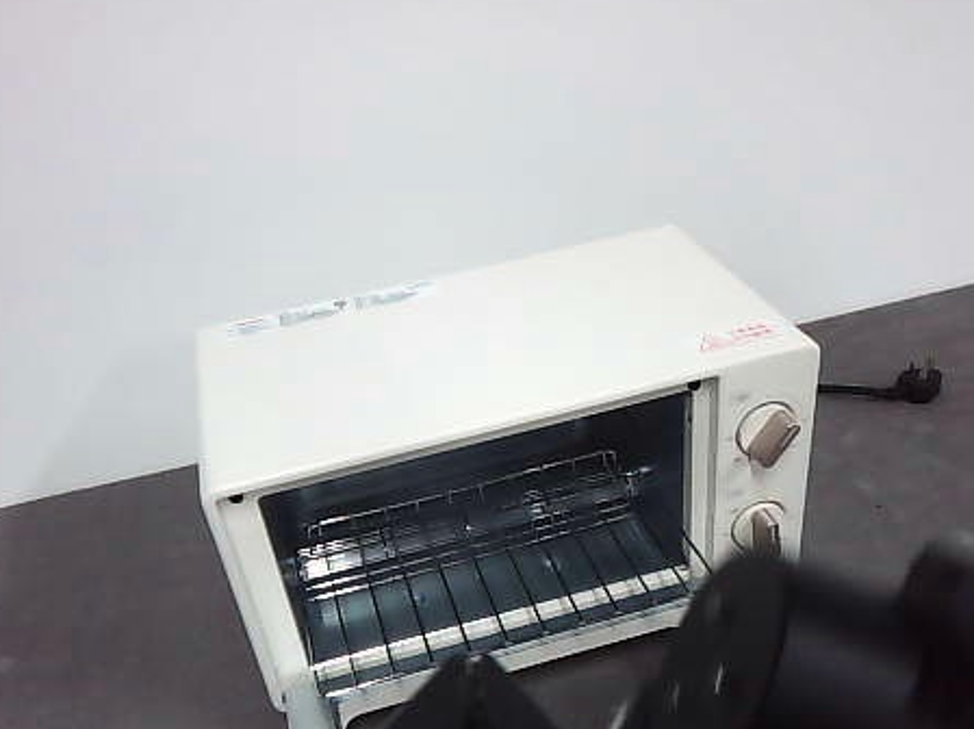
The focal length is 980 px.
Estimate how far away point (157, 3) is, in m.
0.722
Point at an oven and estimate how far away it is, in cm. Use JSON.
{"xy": [473, 337], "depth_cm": 62.3}
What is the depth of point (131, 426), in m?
0.901
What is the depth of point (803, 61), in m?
0.857
